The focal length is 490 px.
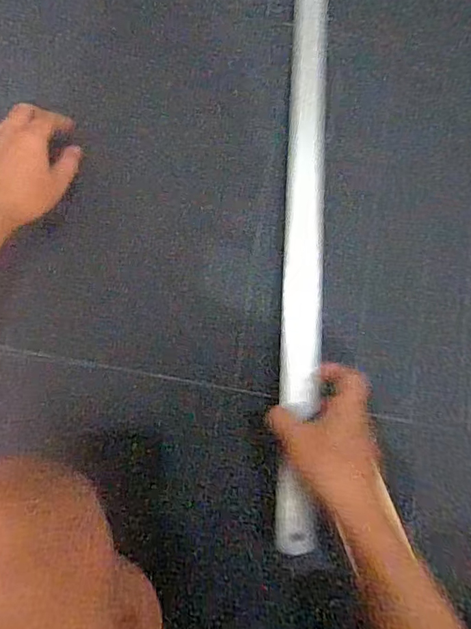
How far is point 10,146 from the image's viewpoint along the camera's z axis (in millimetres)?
416

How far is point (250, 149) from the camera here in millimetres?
570

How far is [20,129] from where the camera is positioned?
0.428 metres

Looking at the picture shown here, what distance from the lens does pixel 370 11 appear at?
0.539 metres

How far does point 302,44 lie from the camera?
0.535m

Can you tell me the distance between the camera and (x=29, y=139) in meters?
0.433

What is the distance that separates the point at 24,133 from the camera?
429 millimetres

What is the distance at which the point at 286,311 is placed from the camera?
1.728 ft

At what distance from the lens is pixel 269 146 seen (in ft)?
1.849
